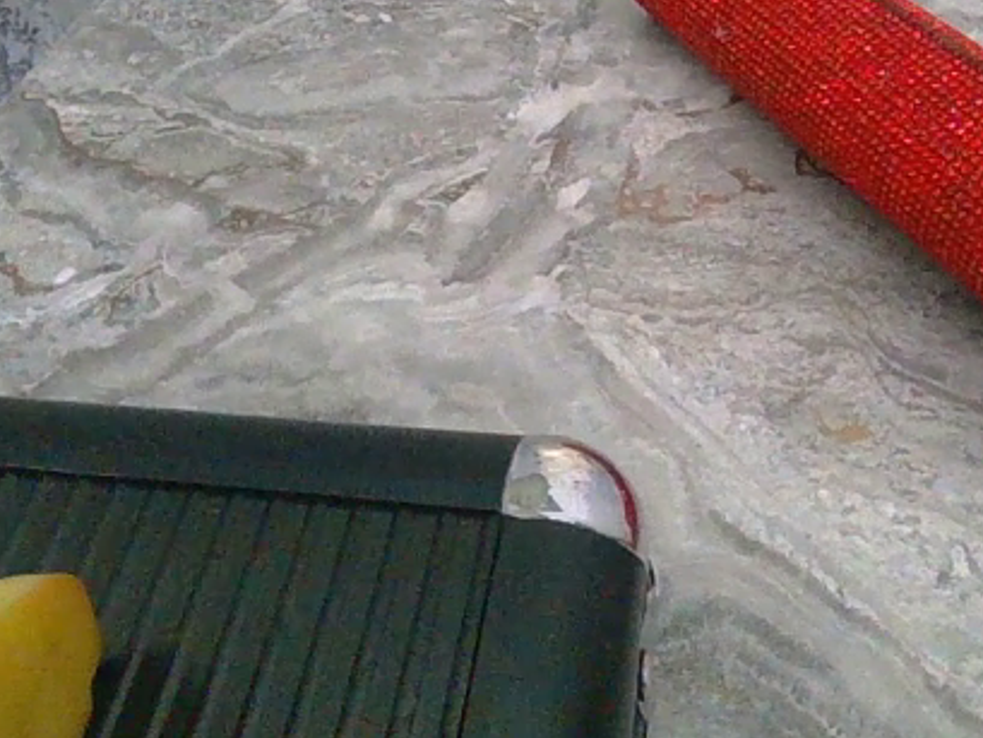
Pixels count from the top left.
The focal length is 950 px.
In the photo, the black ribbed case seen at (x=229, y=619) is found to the left of the gripper.
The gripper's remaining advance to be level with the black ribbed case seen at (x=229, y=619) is 6 mm.
